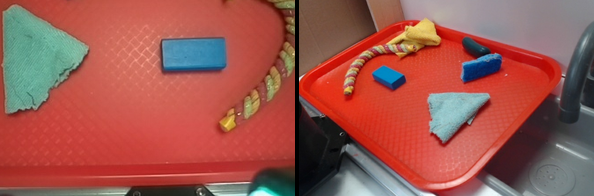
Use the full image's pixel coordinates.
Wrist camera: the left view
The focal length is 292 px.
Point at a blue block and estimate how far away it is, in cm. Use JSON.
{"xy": [194, 54], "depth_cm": 27.7}
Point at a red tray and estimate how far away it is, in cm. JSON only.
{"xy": [132, 150], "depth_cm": 28.8}
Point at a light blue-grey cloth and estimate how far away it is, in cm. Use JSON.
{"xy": [38, 58], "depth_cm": 28.8}
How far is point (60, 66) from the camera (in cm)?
28.7
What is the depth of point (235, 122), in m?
0.275
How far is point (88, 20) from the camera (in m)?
0.296
